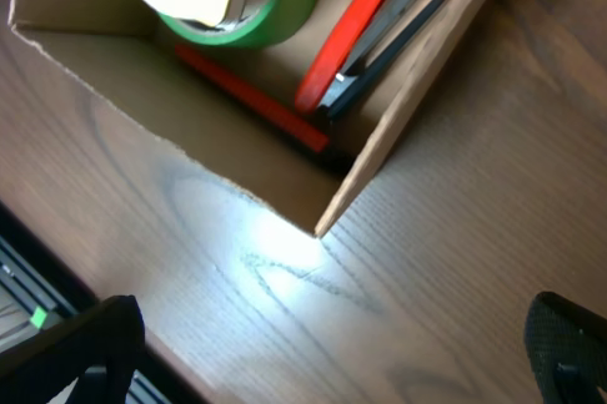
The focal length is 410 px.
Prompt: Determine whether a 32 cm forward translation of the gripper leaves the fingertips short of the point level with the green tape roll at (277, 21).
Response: nope

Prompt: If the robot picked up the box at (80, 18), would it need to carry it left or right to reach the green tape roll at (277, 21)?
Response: right

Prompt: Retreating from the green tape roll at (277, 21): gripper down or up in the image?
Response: down

